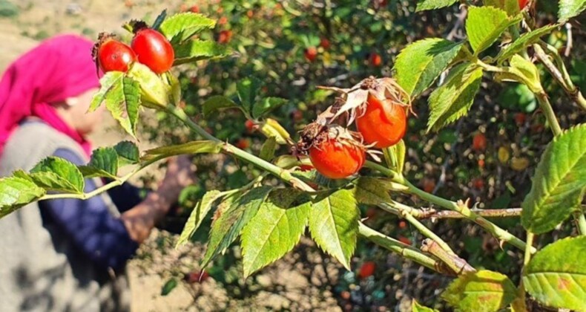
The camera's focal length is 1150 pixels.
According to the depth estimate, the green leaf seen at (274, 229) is 33.9 cm from the camera.
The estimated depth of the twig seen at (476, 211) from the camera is 35.7 cm.
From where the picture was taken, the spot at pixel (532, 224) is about 30.8 cm away.
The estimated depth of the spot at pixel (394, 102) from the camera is 33.2 cm.
